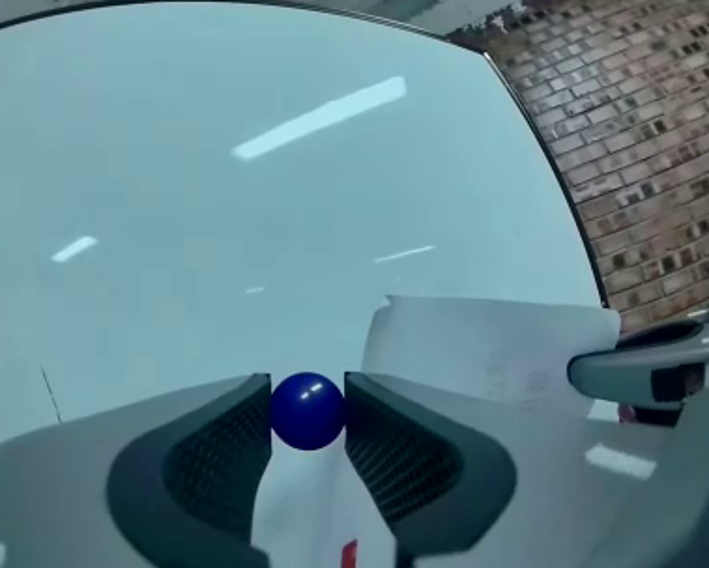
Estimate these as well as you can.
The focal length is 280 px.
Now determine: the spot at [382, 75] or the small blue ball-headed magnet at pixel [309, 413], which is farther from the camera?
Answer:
The spot at [382, 75].
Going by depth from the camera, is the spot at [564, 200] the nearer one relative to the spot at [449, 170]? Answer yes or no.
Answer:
No.
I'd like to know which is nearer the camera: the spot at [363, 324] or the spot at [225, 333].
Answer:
The spot at [225, 333].
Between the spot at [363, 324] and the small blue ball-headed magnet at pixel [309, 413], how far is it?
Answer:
11.0 cm.
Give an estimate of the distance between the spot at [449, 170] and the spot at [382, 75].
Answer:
14.7 cm.
